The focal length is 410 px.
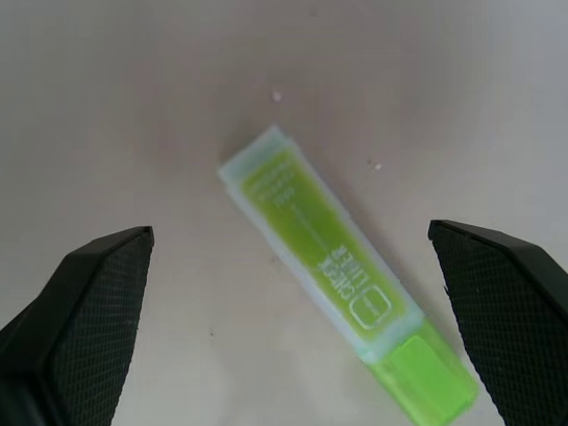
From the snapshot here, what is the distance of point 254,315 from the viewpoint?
0.14 meters

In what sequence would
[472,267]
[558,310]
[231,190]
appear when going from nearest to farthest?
[558,310] < [472,267] < [231,190]

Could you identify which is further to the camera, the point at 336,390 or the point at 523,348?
the point at 336,390

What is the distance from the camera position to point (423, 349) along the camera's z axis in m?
0.16

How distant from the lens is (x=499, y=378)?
77mm

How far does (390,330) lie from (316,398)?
0.122 feet

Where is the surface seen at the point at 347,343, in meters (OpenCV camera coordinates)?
(0.023, 0.048, 0.153)

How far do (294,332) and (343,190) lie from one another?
0.176 feet

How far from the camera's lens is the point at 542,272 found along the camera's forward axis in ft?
0.23

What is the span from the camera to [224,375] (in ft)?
0.48

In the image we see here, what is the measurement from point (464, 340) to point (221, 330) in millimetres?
81

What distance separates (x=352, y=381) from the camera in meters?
0.15

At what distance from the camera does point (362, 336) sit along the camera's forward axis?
0.502ft

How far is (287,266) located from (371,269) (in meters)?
0.03

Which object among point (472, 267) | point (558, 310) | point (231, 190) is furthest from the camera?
point (231, 190)

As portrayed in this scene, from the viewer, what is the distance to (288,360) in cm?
15.0

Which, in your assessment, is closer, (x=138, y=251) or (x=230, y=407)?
(x=138, y=251)

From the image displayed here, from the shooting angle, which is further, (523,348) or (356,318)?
(356,318)

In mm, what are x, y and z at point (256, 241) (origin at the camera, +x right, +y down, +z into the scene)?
(-9, 9, 139)

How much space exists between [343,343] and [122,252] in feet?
0.32

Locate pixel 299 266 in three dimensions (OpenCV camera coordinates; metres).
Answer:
(0.005, 0.018, 0.144)

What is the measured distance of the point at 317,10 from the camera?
0.446 feet

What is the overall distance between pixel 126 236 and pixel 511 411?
0.08 meters
